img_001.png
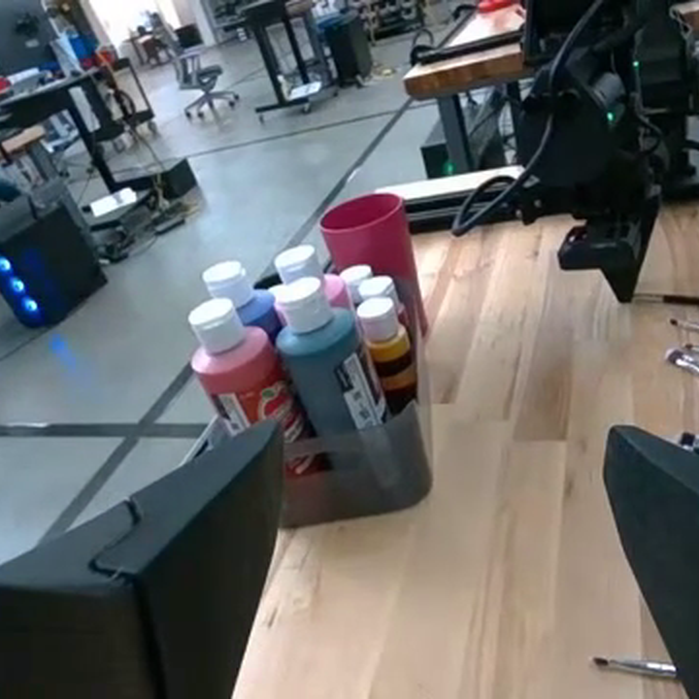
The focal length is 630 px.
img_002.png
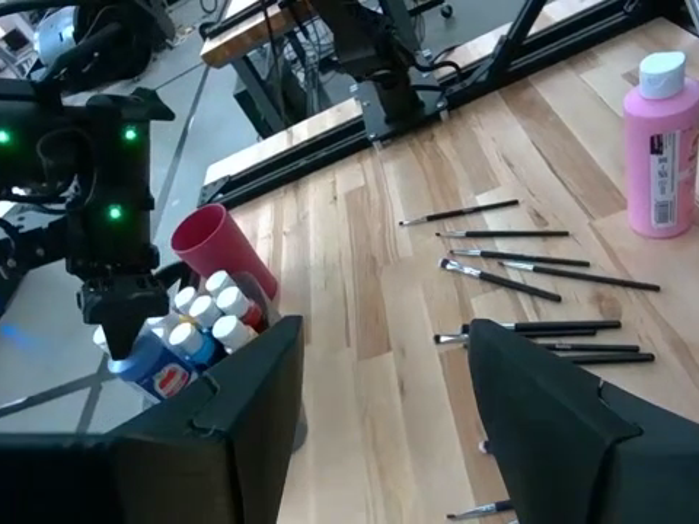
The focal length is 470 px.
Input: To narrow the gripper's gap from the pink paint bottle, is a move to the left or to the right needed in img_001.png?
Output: Left.
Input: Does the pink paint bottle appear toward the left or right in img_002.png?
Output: Right.
